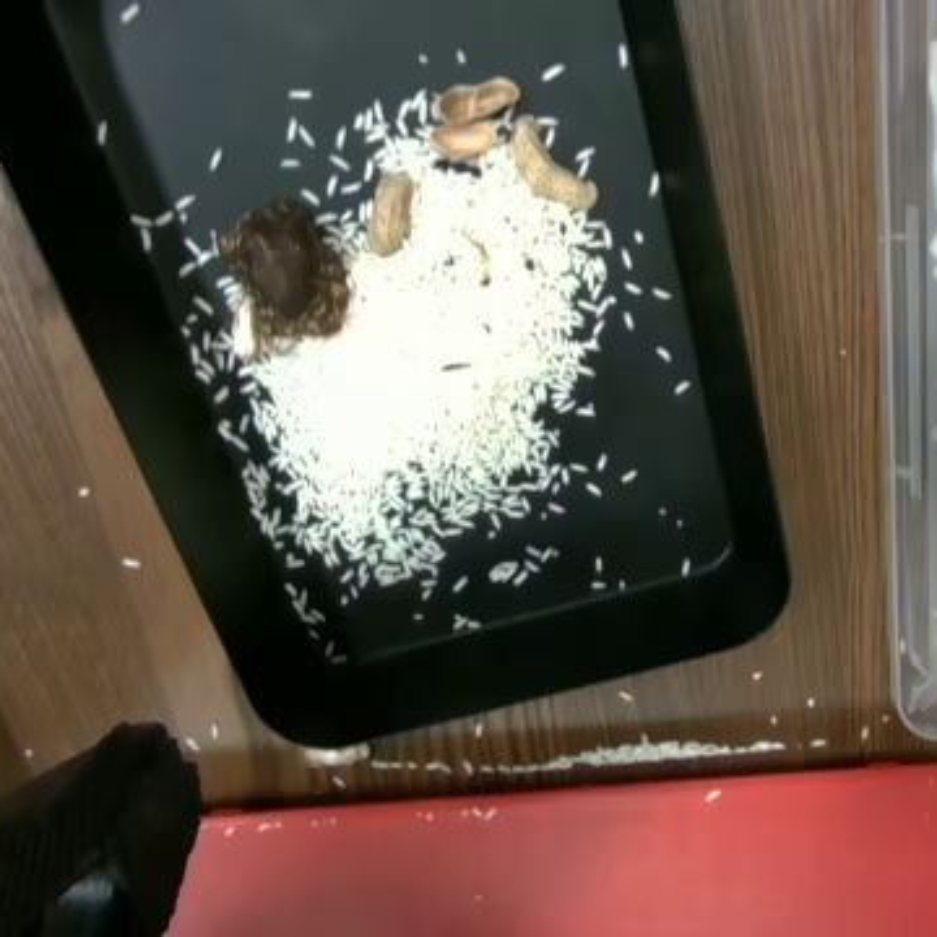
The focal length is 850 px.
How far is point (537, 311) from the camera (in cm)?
28.5
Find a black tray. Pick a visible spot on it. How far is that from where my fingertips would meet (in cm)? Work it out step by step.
Where the fingertips would meet: pixel (588, 767), depth ≈ 9.5 cm
Black tray: pixel (188, 74), depth ≈ 25.7 cm
Forward = object depth − fingertip depth = 25.7 − 9.5 = 16.2 cm
Right of the fingertips ≈ -12.4 cm
Down from the fingertips ≈ -15.5 cm
Total distance = √(forward² + right² + down²) = √(16.2² + (-12.4)² + (-15.5)²) = 25.6 cm
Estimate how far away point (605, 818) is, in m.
0.358
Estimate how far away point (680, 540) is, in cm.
31.6
